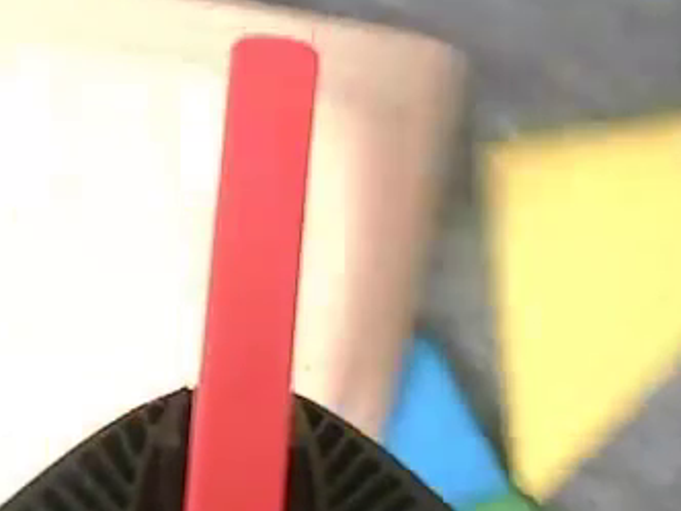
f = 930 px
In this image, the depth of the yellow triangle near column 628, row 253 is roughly 0.17 m.
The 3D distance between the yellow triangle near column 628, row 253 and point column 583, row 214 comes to 0.01 m.
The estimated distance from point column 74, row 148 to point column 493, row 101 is 0.07 m.
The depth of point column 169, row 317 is 0.18 m.
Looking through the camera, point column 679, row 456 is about 0.19 m away.
